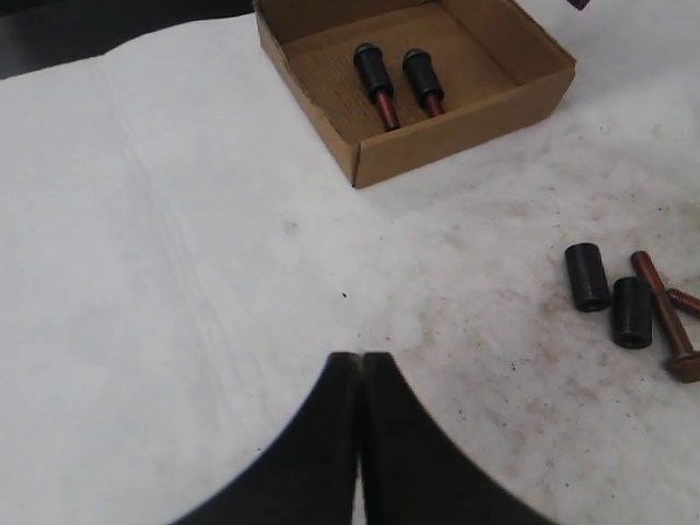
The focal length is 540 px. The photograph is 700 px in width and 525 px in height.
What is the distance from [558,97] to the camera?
0.356m

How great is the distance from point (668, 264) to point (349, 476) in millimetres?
295

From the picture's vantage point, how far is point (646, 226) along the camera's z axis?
0.322 meters

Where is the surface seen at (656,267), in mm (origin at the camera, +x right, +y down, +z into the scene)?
(172, 16, 307)

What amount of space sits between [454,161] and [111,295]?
215 millimetres

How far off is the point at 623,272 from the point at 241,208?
22.0 centimetres

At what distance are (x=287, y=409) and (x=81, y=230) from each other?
15.5 cm

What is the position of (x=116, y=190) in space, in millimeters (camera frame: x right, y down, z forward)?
(-137, -28, 318)

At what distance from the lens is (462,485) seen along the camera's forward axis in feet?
0.227

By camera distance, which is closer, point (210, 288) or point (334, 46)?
point (210, 288)

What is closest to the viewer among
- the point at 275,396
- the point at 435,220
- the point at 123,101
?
the point at 275,396

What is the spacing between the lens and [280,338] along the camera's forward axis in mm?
272

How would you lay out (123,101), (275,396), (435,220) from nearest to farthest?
(275,396) < (435,220) < (123,101)

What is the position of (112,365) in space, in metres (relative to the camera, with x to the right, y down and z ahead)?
(-0.114, 0.061, 0.261)

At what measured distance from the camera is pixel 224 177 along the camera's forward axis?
1.075 ft

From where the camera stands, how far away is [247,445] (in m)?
0.244

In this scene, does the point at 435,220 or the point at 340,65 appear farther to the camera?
the point at 340,65

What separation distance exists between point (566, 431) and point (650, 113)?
23.9 cm

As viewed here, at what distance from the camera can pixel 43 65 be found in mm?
375

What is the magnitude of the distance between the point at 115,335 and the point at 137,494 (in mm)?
77

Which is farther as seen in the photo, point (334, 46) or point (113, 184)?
point (334, 46)

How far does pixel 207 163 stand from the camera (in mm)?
333

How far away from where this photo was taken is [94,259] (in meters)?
0.293
